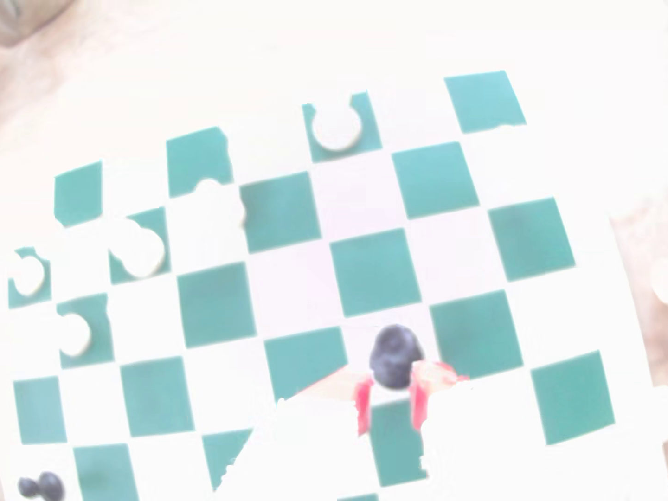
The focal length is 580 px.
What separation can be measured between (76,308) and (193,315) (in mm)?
67

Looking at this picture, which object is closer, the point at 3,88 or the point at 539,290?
the point at 539,290

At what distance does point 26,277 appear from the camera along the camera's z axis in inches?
10.59

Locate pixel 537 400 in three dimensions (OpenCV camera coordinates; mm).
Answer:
(88, 66, 230)

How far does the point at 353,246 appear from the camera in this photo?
0.259 metres

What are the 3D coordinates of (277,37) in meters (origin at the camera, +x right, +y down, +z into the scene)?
(-0.033, -0.120, 0.301)

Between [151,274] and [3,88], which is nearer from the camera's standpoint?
[151,274]

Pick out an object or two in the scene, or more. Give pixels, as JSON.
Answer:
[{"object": "queen", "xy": [395, 356]}]

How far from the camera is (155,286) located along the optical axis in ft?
0.860

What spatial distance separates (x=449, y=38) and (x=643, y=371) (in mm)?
202

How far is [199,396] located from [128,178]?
12.0 cm

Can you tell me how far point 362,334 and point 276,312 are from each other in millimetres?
39

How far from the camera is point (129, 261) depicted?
10.24 inches

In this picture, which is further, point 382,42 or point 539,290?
point 382,42

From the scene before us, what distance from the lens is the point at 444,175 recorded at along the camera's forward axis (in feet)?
0.872

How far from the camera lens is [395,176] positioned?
0.878 feet

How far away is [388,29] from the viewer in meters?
0.296

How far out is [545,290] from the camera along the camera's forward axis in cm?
24.5
